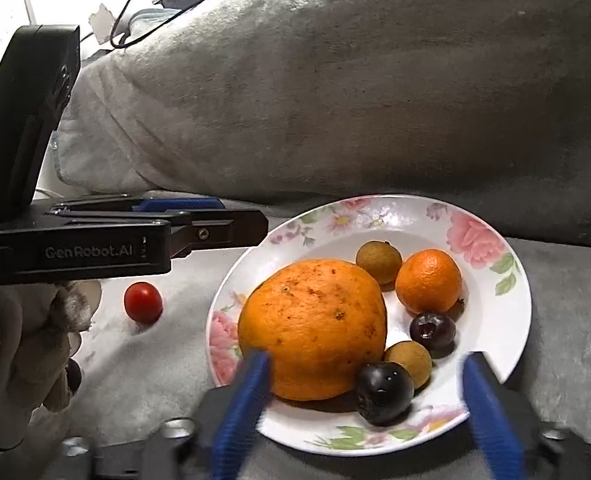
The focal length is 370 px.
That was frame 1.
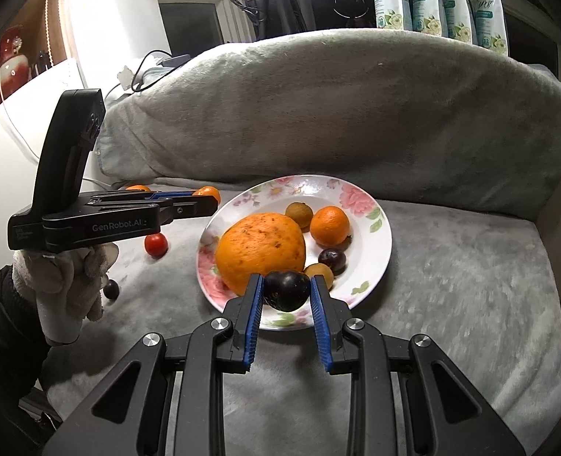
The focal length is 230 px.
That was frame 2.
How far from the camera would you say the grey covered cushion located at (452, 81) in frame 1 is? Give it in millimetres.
188 mm
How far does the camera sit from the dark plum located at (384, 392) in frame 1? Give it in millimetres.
134 mm
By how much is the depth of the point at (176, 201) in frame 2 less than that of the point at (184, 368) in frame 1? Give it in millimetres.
63 mm
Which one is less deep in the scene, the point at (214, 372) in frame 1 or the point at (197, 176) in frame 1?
The point at (214, 372) in frame 1
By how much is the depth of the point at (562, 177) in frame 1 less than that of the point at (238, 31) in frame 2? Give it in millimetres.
524 mm
